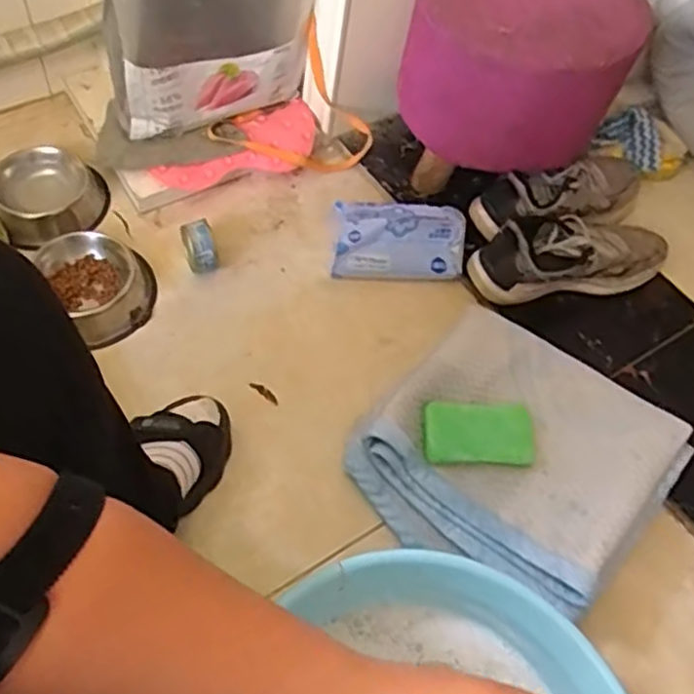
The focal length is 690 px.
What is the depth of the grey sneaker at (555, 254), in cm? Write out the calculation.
Edge pixels: (466, 266), (667, 246)
Physical size across the line of sight ~ 26.7 cm
Size in pixels = sqrt((667 - 466)**2 + (266 - 246)**2) = 202 px
Depth = focal length * physical size / size in pixels = 690 * 26.7 / 202 = 91.2 cm
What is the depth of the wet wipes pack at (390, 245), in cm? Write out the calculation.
Edge pixels: (334, 241), (464, 245)
Physical size across the line of sight ~ 17.5 cm
Size in pixels = sqrt((464 - 334)**2 + (245 - 241)**2) = 130 px
Depth = focal length * physical size / size in pixels = 690 * 17.5 / 130 = 92.9 cm
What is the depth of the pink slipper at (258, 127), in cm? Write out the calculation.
Edge pixels: (152, 177), (315, 118)
Physical size across the line of sight ~ 25.9 cm
Size in pixels = sqrt((315 - 152)**2 + (177 - 118)**2) = 173 px
Depth = focal length * physical size / size in pixels = 690 * 25.9 / 173 = 103.3 cm
